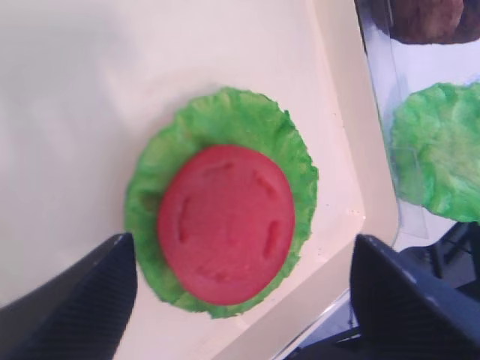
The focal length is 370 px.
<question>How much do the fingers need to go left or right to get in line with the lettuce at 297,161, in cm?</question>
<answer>right by 3.6 centimetres</answer>
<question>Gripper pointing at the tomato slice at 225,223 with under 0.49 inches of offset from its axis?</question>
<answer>no</answer>
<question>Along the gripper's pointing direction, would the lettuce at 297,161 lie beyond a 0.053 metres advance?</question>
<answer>yes</answer>
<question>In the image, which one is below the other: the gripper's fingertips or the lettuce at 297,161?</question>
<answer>the gripper's fingertips</answer>
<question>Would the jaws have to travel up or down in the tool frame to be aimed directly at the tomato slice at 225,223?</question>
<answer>down</answer>
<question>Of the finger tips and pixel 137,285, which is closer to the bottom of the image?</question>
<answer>pixel 137,285</answer>
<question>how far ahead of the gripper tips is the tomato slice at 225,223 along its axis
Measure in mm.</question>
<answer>56 millimetres</answer>
